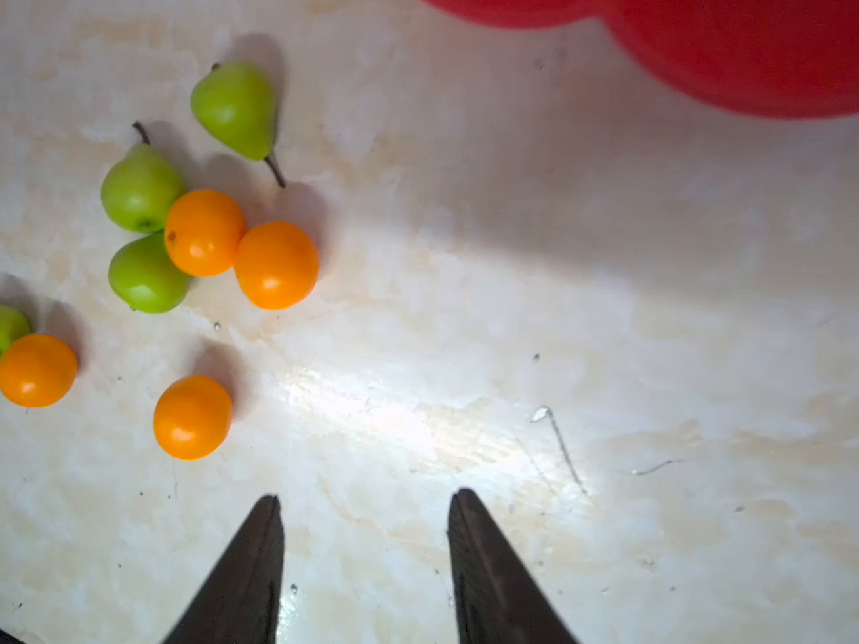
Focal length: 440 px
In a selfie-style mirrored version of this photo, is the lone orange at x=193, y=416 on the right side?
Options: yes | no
yes

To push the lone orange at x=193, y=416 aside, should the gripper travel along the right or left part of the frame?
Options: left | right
left

